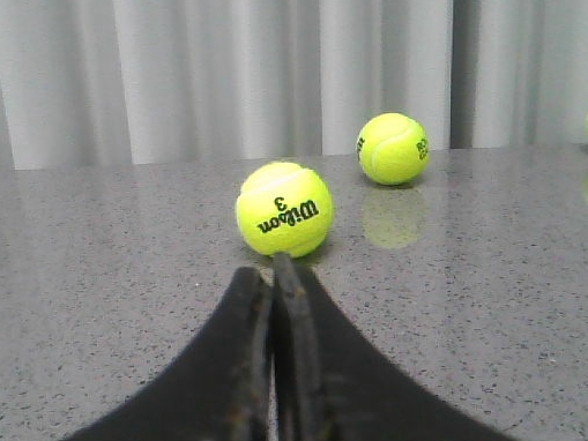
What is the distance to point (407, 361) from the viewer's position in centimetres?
29.0

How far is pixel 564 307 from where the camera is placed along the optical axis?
33.0 centimetres

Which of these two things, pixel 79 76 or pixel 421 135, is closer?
pixel 421 135

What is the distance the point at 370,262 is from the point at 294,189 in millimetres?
74

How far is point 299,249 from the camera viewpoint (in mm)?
386

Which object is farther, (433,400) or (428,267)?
(428,267)

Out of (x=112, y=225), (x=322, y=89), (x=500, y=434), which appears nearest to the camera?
(x=500, y=434)

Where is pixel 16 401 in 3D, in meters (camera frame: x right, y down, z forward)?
(-0.133, 0.086, 0.275)

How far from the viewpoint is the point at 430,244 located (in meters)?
0.418

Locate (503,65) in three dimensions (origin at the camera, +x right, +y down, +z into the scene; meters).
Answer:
(0.232, -0.173, 0.632)

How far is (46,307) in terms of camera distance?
1.176ft

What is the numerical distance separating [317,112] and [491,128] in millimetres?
201

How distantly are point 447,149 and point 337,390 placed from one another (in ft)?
2.068

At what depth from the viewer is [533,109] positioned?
2.230ft

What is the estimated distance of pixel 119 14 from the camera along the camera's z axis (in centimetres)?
60.7

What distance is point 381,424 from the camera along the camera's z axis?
0.064 metres

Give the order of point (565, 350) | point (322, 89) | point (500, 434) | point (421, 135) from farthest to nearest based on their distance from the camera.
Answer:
point (322, 89), point (421, 135), point (565, 350), point (500, 434)

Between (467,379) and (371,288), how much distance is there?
3.81 inches

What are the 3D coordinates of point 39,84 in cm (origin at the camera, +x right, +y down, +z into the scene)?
(-29.4, -15.7, 63.7)

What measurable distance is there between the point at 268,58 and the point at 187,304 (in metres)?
0.364

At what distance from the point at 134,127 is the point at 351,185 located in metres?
0.274

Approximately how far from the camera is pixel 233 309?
97mm

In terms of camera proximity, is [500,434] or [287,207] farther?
[287,207]
